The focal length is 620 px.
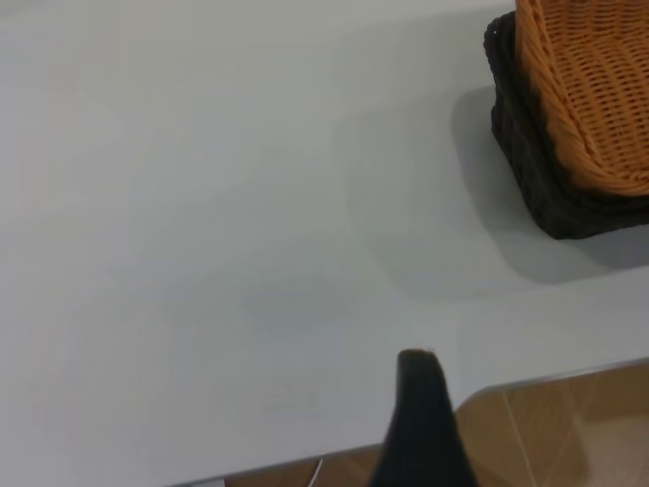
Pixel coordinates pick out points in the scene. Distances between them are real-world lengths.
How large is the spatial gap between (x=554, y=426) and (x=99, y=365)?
99.0 centimetres

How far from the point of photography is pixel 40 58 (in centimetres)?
61.3

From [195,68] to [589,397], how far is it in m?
1.022

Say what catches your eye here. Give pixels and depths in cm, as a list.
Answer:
- brown basket (593, 91): 52.1 cm
- table (204, 204): 54.4 cm

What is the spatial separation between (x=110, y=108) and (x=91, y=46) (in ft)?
0.265

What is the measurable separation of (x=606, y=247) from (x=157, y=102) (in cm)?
42.4

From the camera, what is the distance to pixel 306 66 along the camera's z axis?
61.1 cm

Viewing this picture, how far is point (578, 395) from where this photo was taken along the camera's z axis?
4.093 feet

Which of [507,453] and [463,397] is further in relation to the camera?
[507,453]

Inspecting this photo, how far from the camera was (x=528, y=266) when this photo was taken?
52.2 centimetres

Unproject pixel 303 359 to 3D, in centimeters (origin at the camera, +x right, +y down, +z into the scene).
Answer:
(-2.2, 8.5, 48.6)

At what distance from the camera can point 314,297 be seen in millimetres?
508

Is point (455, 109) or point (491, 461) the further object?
point (491, 461)

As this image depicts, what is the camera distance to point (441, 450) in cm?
8.9

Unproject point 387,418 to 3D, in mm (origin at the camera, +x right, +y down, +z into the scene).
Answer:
(42, 126, 468)

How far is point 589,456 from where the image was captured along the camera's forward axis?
3.933 feet

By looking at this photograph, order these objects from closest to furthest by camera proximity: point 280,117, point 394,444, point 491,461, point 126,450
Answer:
1. point 394,444
2. point 126,450
3. point 280,117
4. point 491,461

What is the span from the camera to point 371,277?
51.7cm
